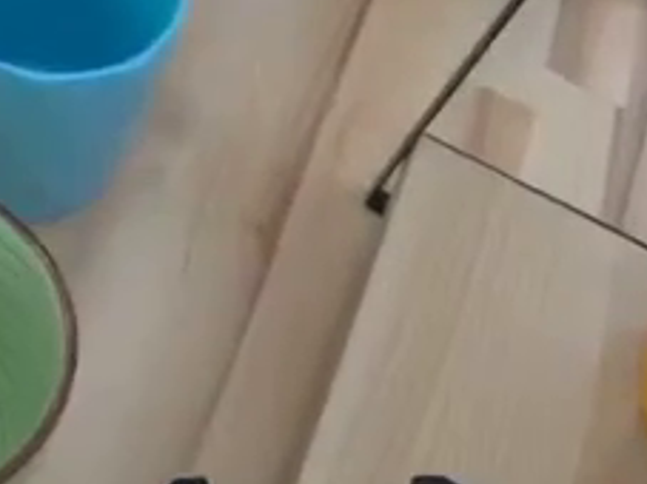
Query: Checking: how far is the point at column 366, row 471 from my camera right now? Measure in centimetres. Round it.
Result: Somewhere near 30 cm.
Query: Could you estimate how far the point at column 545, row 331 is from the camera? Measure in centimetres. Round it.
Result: The point at column 545, row 331 sits about 35 cm away.
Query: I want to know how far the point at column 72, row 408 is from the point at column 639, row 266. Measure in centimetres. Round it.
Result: Roughly 22 cm.
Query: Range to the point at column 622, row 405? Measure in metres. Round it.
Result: It's about 0.34 m away.
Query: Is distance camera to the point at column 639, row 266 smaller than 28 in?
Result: yes
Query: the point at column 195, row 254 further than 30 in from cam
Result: no
